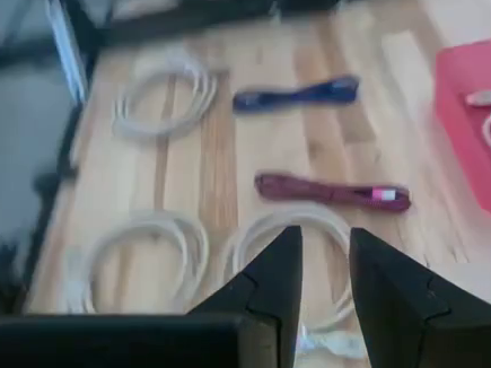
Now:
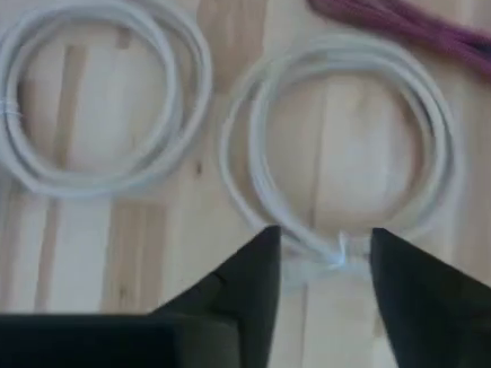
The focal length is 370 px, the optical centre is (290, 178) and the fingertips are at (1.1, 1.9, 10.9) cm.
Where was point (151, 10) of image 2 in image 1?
[172, 216]
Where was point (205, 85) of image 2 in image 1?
[205, 252]
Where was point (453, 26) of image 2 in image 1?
[344, 185]
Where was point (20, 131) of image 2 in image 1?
[91, 303]
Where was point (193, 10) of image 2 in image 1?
[195, 212]
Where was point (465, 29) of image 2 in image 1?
[351, 185]
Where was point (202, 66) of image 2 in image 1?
[202, 243]
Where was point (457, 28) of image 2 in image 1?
[347, 186]
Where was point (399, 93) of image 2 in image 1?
[325, 231]
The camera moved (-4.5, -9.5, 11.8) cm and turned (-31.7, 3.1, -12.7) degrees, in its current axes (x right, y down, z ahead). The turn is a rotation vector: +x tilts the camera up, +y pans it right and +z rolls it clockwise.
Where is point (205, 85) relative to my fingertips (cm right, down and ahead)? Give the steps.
Same point in image 1: (205, 252)
Lens distortion: small
Corrected for the turn = (205, 252) rotated by (31.7, -3.1, 12.7) degrees = (186, 16)
Disparity in y = 16 - 85 = -69 px
Pixels from centre = 16 - 178 = -162 px
Depth = (focal length × move down - pixels from centre × move ahead) / disparity = (370 × (-9.5) - (-162) × 11.8) / (-69) = (-3515 - (-1911.6)) / (-69) = -1603.4 / (-69) = 23.2 cm
Right of the camera = (x - centre x) × depth / focal length = (205 - 290) × 23.2 / 370 = -5.3 cm
Down from the camera = (y - centre y) × depth / focal length = (85 - 178) × 23.2 / 370 = -5.8 cm
From the fingertips = (right, down, depth) - fingertips = (-5.3, -5.8, 23.2) - (1.1, 1.9, 10.9) = (-6.4, -7.7, 12.3) cm
Between the fingers? no
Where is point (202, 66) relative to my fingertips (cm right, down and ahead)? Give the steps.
Same point in image 1: (202, 243)
Lens distortion: small
Corrected for the turn = (202, 243) rotated by (31.7, -3.1, 12.7) degrees = (184, 5)
Disparity in y = 5 - 66 = -61 px
Pixels from centre = 5 - 178 = -173 px
Depth = (focal length × move down - pixels from centre × move ahead) / disparity = (370 × (-9.5) - (-173) × 11.8) / (-61) = (-3515 - (-2041.4)) / (-61) = -1473.6 / (-61) = 24.2 cm
Right of the camera = (x - centre x) × depth / focal length = (202 - 290) × 24.2 / 370 = -5.8 cm
Down from the camera = (y - centre y) × depth / focal length = (66 - 178) × 24.2 / 370 = -7.3 cm
From the fingertips = (right, down, depth) - fingertips = (-5.8, -7.3, 24.2) - (1.1, 1.9, 10.9) = (-6.9, -9.2, 13.3) cm
Between the fingers? no
